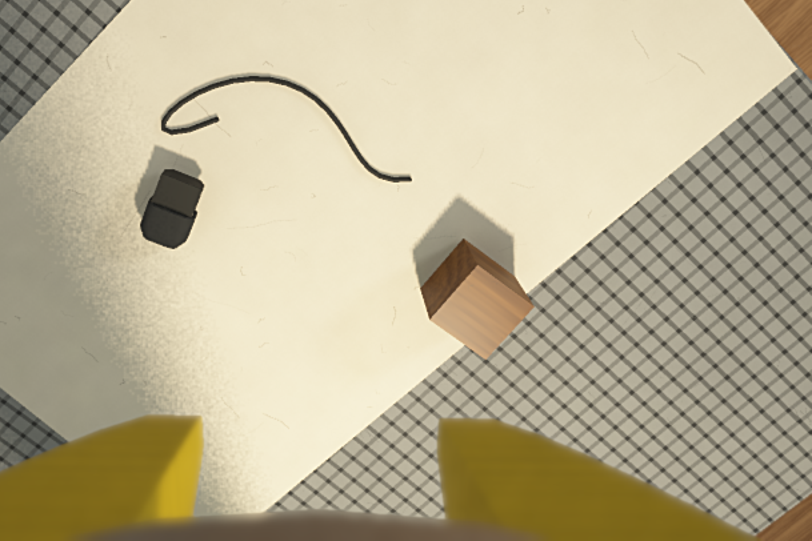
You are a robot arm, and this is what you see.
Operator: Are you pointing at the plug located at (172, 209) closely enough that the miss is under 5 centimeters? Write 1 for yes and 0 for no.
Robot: 0
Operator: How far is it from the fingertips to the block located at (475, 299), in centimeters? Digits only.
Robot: 29.3
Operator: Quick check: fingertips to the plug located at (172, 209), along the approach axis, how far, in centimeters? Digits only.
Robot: 28.3
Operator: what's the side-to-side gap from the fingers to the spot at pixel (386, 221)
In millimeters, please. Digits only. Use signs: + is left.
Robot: -34
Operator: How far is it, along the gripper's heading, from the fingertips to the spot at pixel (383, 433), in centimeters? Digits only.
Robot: 29.7
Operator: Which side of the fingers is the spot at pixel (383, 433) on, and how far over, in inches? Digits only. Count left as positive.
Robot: -1.4
